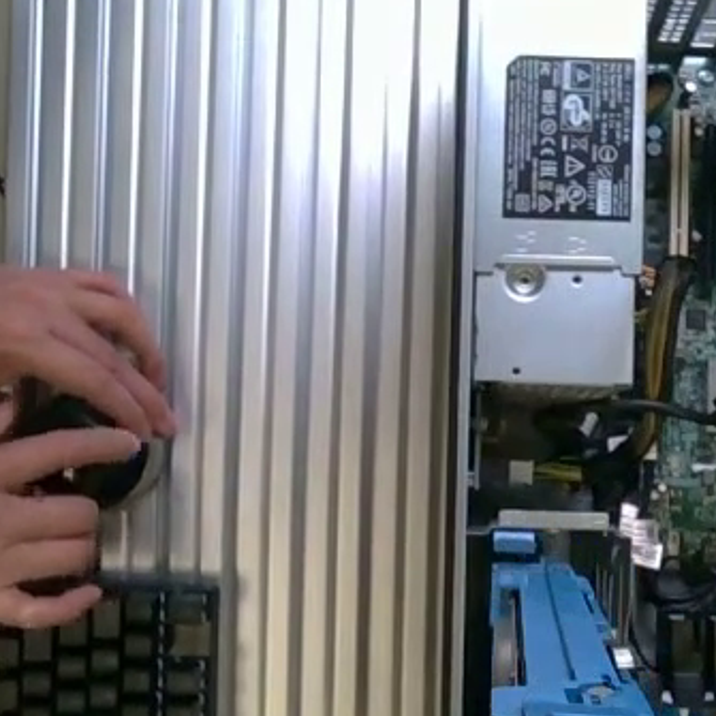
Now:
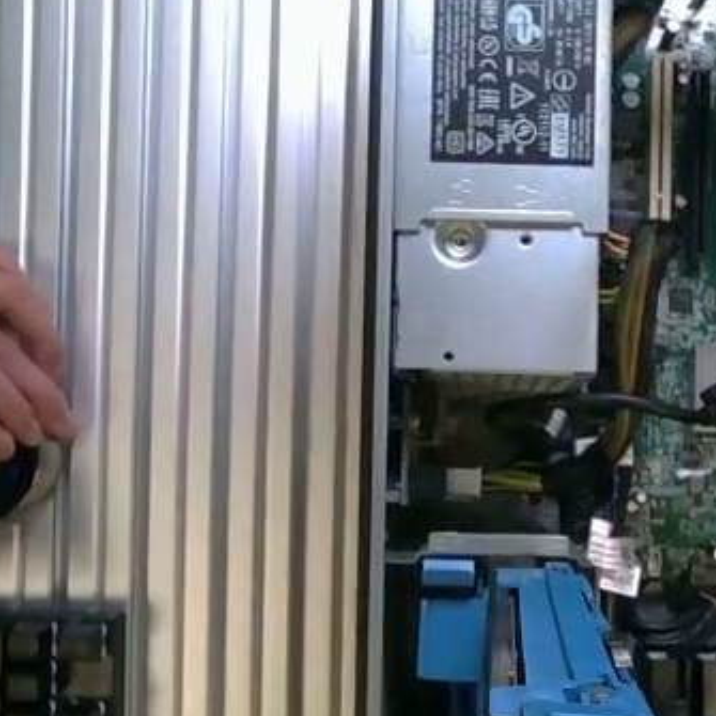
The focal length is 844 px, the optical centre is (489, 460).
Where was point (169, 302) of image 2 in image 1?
[257, 319]
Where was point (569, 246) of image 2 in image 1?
[611, 285]
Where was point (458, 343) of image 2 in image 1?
[523, 360]
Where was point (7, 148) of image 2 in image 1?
[118, 187]
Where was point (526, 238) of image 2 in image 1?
[577, 278]
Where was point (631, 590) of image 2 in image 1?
[655, 564]
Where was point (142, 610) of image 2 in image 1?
[232, 582]
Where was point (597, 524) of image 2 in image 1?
[626, 508]
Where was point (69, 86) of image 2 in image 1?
[171, 134]
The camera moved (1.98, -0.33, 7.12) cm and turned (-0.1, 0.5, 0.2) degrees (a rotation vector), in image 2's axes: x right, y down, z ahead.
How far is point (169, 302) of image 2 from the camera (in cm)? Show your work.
In image 1: (257, 319)
Lens distortion: small
Without the rotation = (257, 319) rotated by (0.1, -0.5, -0.2) degrees = (248, 318)
Disparity in x = 248 − 169 = 79 px
Pixels from centre = 248 − 489 = -241 px
Depth = (focal length × move right − pixels from centre × move ahead) ÷ disparity = (844 × 1.98 − (-241) × 7.12) ÷ 79 = (1671.12 − (-1715.92)) ÷ 79 = 3387.04 ÷ 79 = 42.9 cm
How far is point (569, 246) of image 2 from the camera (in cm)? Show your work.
In image 1: (611, 285)
Lens distortion: small
Without the rotation = (611, 285) rotated by (0.1, -0.5, -0.2) degrees = (603, 283)
Disparity in y = 283 − 246 = 37 px
Pixels from centre = 283 − 460 = -177 px
Depth = (focal length × move down − pixels from centre × move ahead) ÷ disparity = (844 × (-0.33) − (-177) × 7.12) ÷ 37 = (-278.52 − (-1260.24)) ÷ 37 = 981.72 ÷ 37 = 26.5 cm
